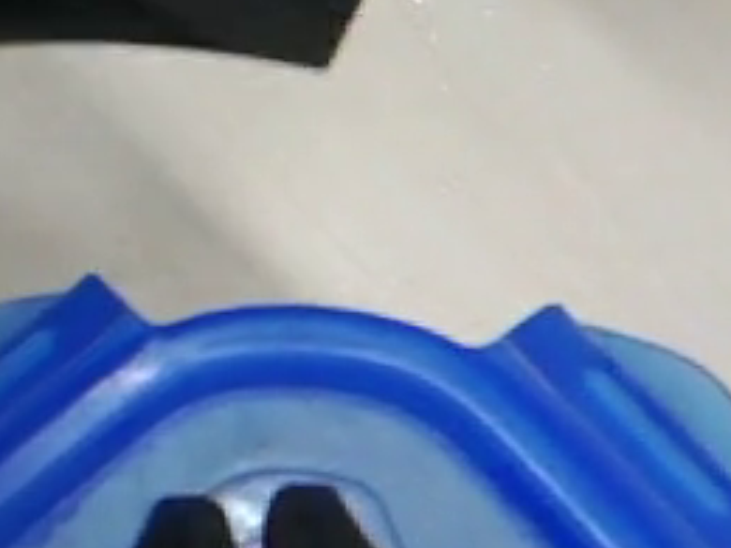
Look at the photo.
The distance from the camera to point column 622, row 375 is 138 millimetres.
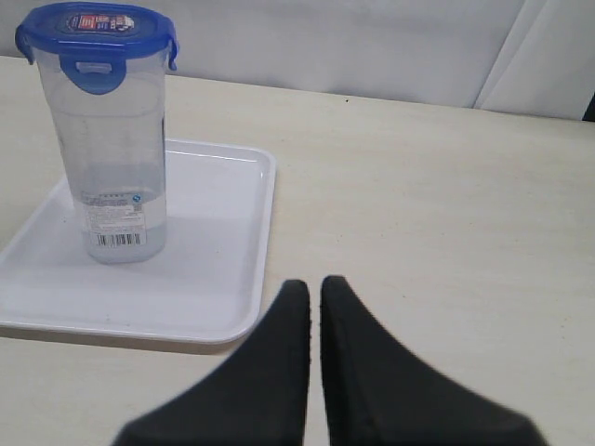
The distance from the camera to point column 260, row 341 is 83 millimetres.
